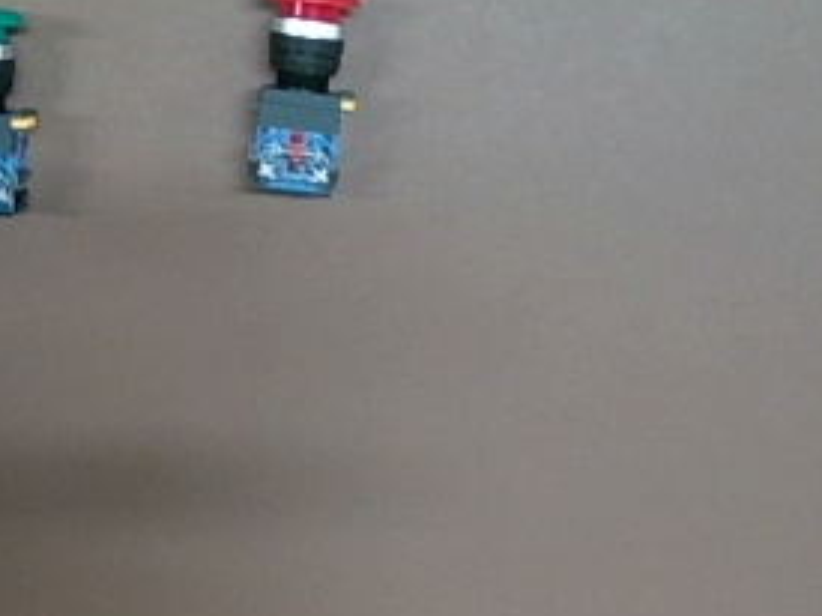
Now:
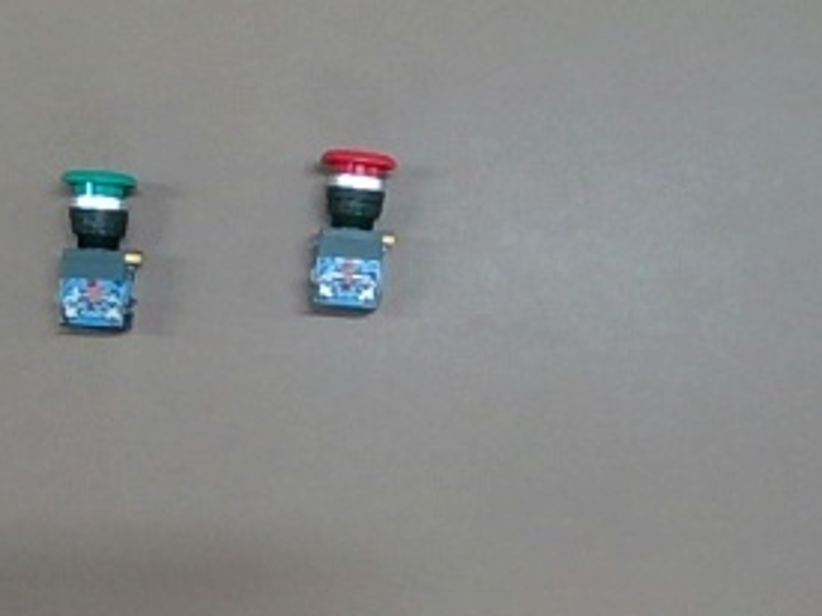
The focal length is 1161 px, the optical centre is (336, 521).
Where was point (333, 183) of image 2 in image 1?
[278, 28]
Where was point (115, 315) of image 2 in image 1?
[1, 197]
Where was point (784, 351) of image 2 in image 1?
out of view
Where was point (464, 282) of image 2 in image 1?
[443, 155]
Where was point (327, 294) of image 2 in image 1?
[269, 175]
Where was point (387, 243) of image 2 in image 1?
[346, 109]
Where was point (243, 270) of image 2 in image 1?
[165, 134]
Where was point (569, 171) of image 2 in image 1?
[581, 13]
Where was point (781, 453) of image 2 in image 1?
[811, 372]
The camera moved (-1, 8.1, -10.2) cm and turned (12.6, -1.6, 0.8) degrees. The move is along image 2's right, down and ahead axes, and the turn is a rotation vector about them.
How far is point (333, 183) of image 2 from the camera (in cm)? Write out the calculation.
In image 1: (278, 28)
Lens distortion: small
Without the rotation = (278, 28) rotated by (-12.6, 1.6, -0.8) degrees = (309, 309)
Disparity in y = 309 - 183 = 126 px
Pixels from centre = 309 - 521 = -212 px
Depth = (focal length * move down - pixels from centre * move ahead) / disparity = (1161 * 8.1 - (-212) * (-10.2)) / 126 = (9404.1 - 2162.4) / 126 = 7241.7 / 126 = 57.5 cm
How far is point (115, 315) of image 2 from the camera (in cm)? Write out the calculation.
In image 1: (1, 197)
Lens distortion: small
Without the rotation = (1, 197) rotated by (-12.6, 1.6, -0.8) degrees = (44, 466)
Disparity in y = 466 - 315 = 151 px
Pixels from centre = 466 - 521 = -55 px
Depth = (focal length * move down - pixels from centre * move ahead) / disparity = (1161 * 8.1 - (-55) * (-10.2)) / 151 = (9404.1 - 561) / 151 = 8843.1 / 151 = 58.6 cm
